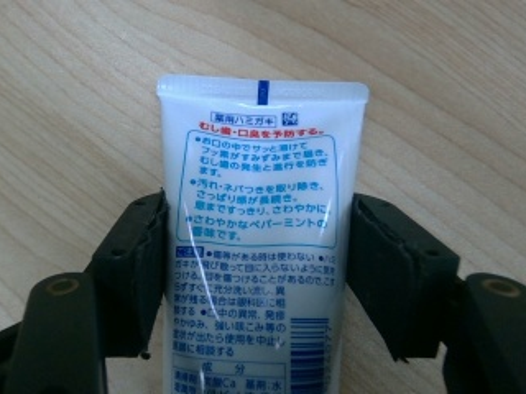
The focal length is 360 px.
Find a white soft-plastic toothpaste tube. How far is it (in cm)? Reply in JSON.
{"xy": [260, 220], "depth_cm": 8.4}
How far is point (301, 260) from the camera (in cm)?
8.3
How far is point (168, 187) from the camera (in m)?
0.088
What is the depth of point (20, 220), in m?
0.110
